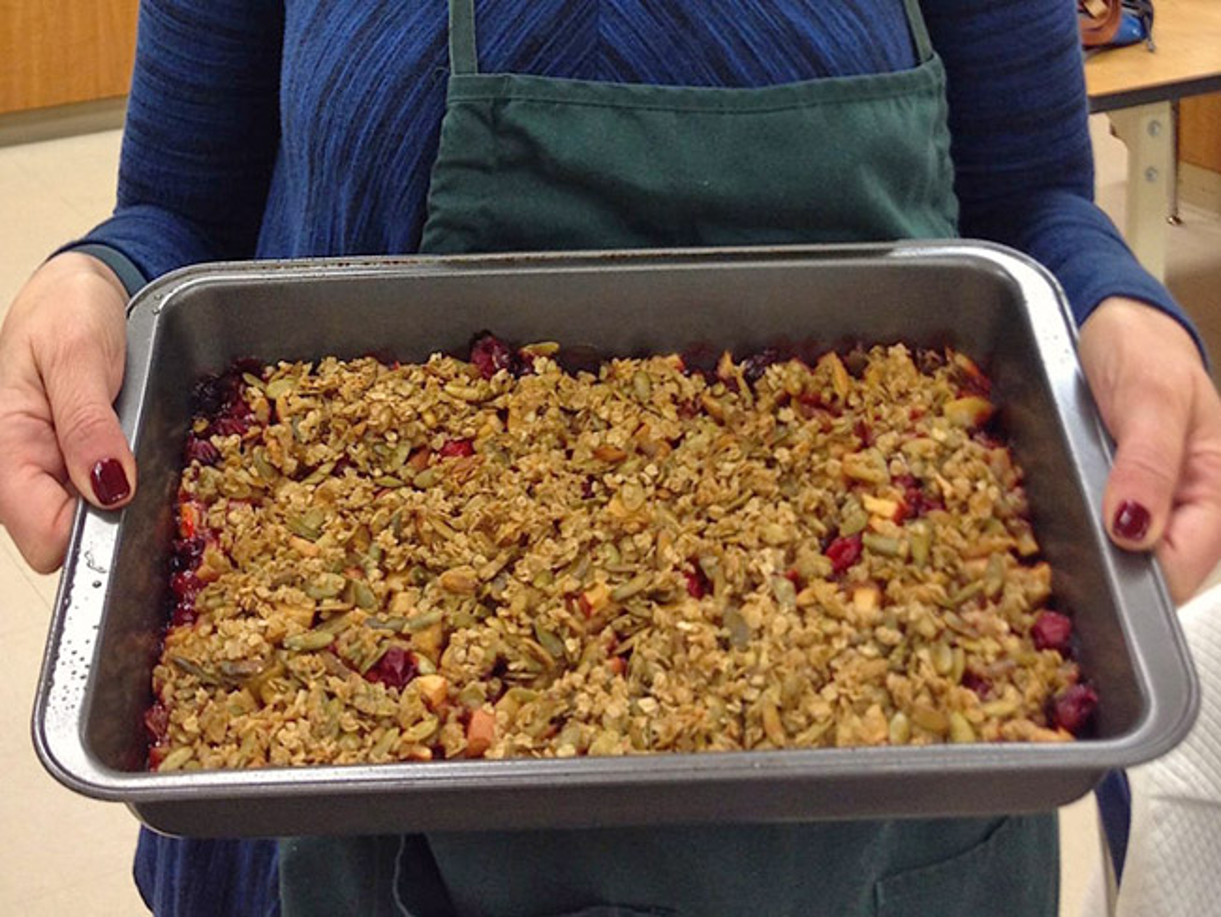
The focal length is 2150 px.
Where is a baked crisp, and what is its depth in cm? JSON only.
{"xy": [600, 562], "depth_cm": 80.6}
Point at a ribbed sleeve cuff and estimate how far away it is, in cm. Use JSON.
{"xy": [113, 264], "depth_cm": 87.6}
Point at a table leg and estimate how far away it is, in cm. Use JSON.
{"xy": [1148, 179], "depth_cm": 178.6}
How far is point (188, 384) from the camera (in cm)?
87.1
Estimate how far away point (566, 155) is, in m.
0.81
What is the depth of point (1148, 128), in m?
1.76
